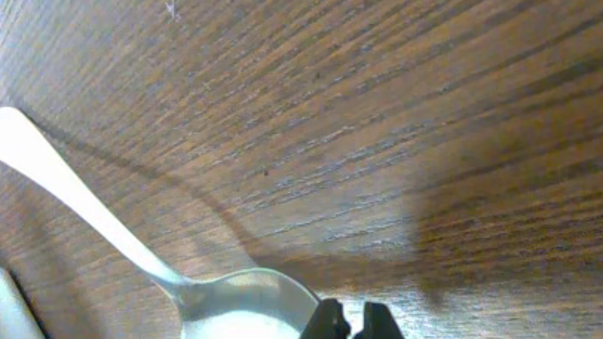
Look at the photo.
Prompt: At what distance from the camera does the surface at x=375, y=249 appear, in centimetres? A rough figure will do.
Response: Approximately 10 cm.

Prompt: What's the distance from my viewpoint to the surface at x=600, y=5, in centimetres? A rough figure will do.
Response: Depth: 6 cm.

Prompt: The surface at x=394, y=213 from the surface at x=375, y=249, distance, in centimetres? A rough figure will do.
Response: It's about 1 cm.

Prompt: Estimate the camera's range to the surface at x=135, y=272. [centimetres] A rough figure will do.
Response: I'd estimate 18 cm.

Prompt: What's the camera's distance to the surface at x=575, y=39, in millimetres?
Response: 62 mm or so.

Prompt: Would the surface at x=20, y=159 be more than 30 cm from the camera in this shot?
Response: Nope.

